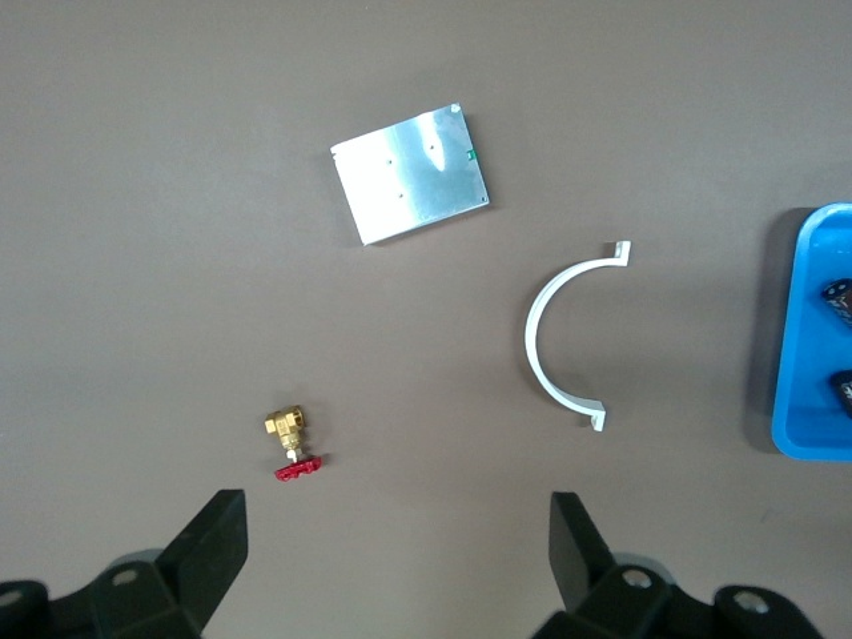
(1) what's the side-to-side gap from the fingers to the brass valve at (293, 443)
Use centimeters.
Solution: Left: 14.0 centimeters.
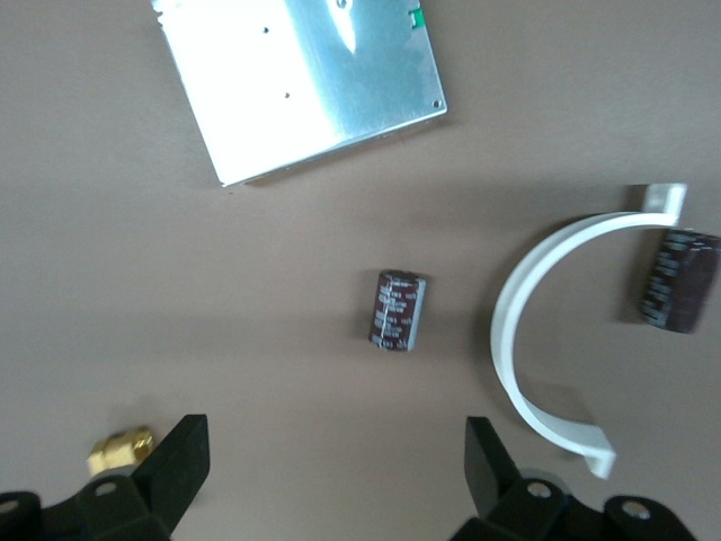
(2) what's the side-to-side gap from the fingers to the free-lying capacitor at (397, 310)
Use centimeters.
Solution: Right: 3.0 centimeters.
